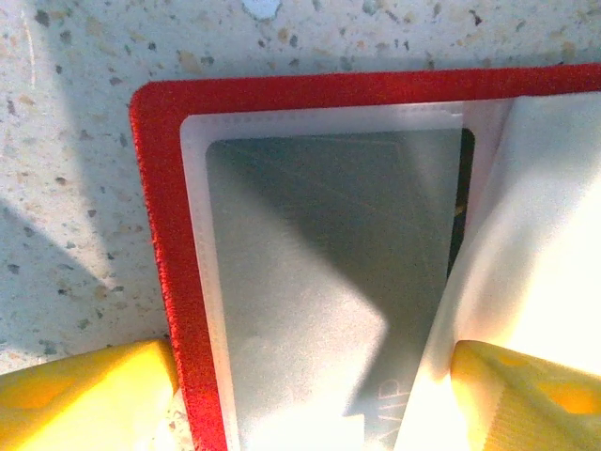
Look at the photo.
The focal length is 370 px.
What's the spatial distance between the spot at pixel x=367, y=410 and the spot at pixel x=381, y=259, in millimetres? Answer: around 41mm
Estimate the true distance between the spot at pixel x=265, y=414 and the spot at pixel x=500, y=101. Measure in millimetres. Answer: around 87mm
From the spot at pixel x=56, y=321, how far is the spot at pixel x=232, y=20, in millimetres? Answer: around 77mm
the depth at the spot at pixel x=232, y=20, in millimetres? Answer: around 69mm
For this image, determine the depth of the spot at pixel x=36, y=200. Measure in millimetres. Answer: around 76mm
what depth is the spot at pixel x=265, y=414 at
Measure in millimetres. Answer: around 88mm
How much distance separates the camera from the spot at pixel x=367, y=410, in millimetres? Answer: around 90mm
